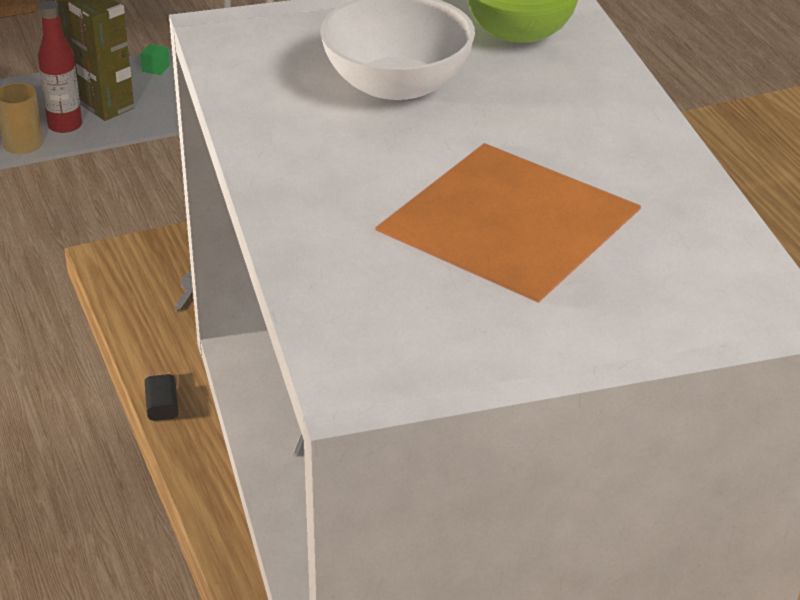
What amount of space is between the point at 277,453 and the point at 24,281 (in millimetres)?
1472

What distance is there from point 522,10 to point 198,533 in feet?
1.353

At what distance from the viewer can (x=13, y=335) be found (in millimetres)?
2443

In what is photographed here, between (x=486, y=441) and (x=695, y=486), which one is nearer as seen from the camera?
(x=486, y=441)

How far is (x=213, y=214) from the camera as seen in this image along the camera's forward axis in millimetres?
1194

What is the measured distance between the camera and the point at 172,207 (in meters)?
2.703

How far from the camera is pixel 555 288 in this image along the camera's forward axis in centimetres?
87.8

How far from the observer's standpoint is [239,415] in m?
1.195

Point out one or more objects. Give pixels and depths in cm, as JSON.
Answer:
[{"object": "tile", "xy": [509, 221], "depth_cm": 92.1}]

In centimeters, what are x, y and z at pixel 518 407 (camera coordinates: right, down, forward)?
(5.8, 5.2, 80.6)

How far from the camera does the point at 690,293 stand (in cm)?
87.6

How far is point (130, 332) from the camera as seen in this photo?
1294mm

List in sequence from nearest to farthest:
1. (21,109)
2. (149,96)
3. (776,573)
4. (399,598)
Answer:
1. (399,598)
2. (776,573)
3. (21,109)
4. (149,96)

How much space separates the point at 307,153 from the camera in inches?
38.48

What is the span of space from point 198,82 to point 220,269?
218 millimetres

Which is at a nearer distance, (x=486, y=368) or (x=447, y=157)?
(x=486, y=368)

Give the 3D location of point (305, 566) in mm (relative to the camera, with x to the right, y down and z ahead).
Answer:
(-62, 174, 1081)

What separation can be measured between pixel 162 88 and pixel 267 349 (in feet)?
5.932
